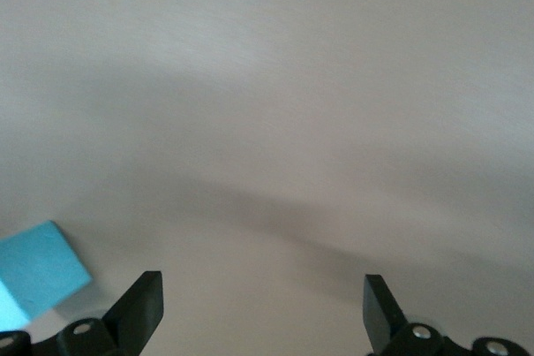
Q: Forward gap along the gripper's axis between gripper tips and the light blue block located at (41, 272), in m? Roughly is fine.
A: approx. 0.09 meters
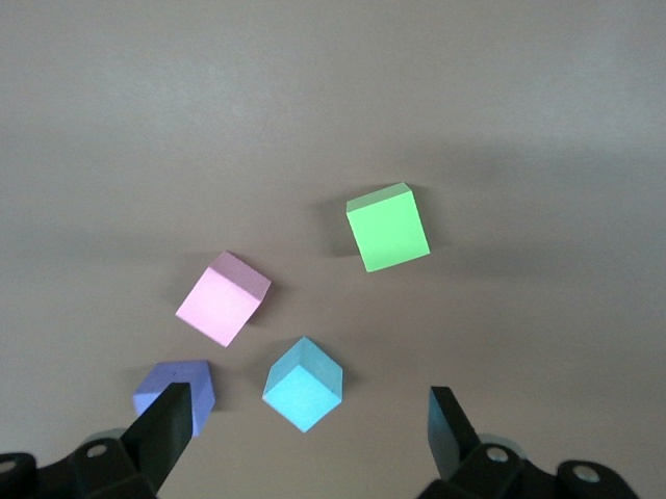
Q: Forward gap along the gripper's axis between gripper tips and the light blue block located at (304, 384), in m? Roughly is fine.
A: approx. 0.24 meters
